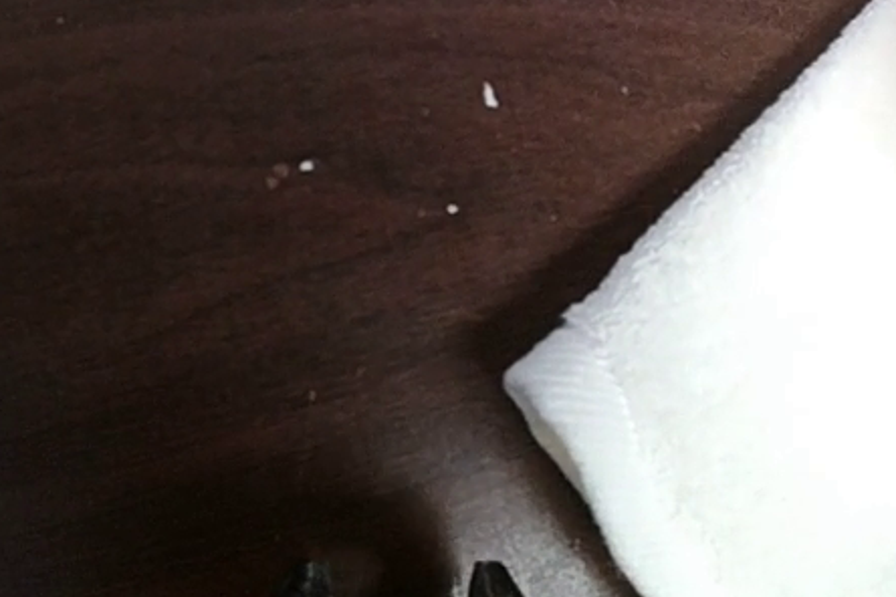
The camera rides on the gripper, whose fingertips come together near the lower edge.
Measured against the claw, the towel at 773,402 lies right.
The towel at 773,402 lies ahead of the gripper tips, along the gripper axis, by 3 cm.
